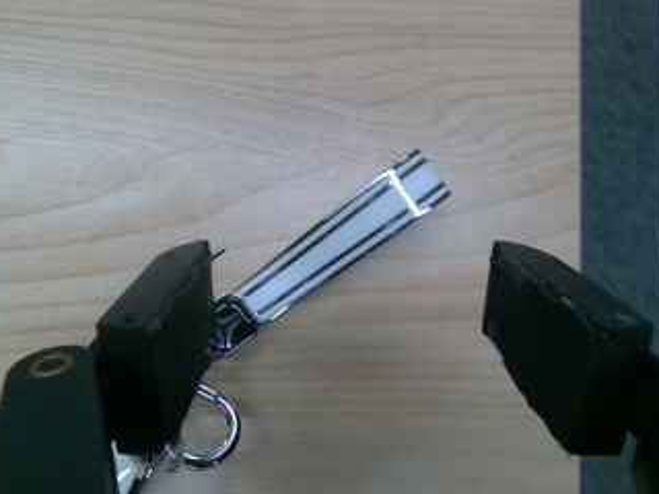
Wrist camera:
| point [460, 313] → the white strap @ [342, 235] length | 2.0 in |
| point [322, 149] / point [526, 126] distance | 2.9 in |
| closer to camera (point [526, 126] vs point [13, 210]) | Point [13, 210] |
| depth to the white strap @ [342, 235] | 5.5 in |
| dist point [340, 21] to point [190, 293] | 4.7 in |
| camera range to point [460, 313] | 6.1 in |
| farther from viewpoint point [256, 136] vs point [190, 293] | Point [256, 136] |
